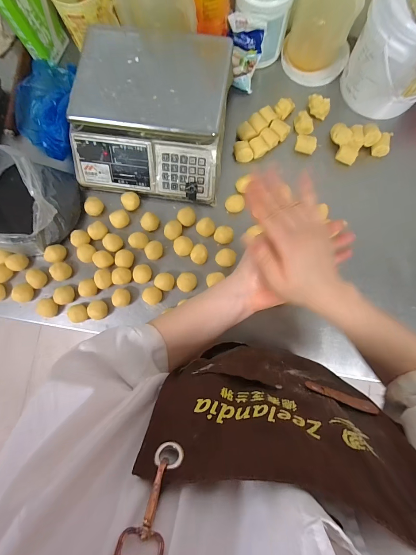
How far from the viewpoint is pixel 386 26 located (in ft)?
1.53

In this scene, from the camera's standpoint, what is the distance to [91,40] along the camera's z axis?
0.55m

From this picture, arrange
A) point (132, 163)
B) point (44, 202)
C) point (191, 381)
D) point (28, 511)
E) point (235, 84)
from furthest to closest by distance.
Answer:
point (235, 84) → point (132, 163) → point (44, 202) → point (191, 381) → point (28, 511)

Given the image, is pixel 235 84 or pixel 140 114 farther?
pixel 235 84

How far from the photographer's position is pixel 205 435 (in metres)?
0.21

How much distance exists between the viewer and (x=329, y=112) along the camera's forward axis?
2.050 ft

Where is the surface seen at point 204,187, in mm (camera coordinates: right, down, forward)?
(-8, -204, 580)

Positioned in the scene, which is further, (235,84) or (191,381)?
(235,84)

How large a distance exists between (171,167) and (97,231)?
0.23 m

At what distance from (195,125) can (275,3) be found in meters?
0.31

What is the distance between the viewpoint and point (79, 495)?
17.0 cm

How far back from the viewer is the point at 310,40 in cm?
56.6

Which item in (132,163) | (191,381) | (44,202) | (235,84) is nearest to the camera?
(191,381)

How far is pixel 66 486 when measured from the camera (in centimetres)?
17.2

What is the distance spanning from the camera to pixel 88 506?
0.546 ft

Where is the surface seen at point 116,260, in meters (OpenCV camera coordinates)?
(-0.212, -0.040, 0.587)

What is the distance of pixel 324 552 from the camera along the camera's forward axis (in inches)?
5.23

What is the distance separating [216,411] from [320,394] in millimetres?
110

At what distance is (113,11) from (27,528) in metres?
0.92

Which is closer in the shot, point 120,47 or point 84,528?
point 84,528

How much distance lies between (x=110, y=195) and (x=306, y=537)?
0.69 m

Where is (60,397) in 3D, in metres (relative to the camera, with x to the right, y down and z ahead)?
(-0.136, 0.110, 0.234)

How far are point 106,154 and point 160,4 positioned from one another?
0.31 m
